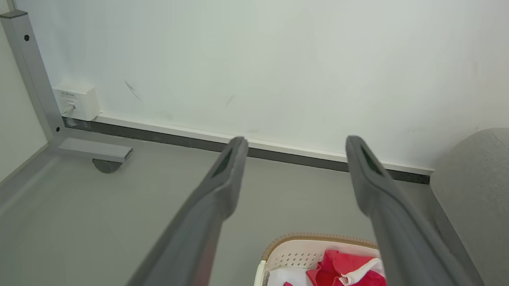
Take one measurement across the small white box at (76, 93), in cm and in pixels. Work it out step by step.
Real size ≈ 10.2 cm
Edges: (76, 81), (76, 118)
Size in pixels = 118 − 81 = 37 px
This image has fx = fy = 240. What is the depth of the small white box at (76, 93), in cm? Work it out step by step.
Distance = focal length × real size / size in pixels = 240 × 10.2 / 37 = 66.2 cm
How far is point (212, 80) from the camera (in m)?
0.655
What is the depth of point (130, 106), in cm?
69.9
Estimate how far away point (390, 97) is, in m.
0.682
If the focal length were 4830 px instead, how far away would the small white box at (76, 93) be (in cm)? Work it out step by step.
Distance = focal length × real size / size in pixels = 4830 × 10.2 / 37 = 1331.5 cm
